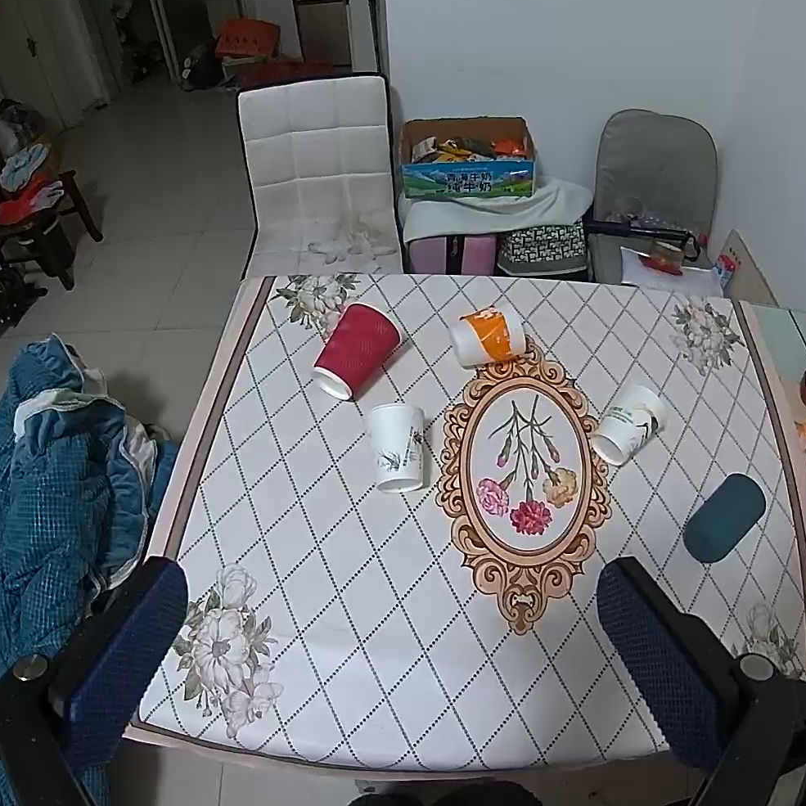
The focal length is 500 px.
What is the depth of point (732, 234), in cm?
112.3
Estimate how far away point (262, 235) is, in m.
1.339
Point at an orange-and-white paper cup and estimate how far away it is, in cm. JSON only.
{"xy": [487, 336], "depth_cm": 63.1}
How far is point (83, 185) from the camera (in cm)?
257.0
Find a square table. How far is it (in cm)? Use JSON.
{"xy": [549, 709], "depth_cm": 44.0}
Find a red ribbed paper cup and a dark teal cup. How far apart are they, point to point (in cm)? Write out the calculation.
Red ribbed paper cup: pixel (356, 349), depth ≈ 63.4 cm
Dark teal cup: pixel (724, 515), depth ≈ 48.0 cm
Difference in the image plane ≈ 47.4 cm
Depth difference = 63.4 − 48.0 = 15.4 cm
Total distance = √(difference in the image plane² + depth difference²) = √(47.4² + 15.4²) = 49.8 cm
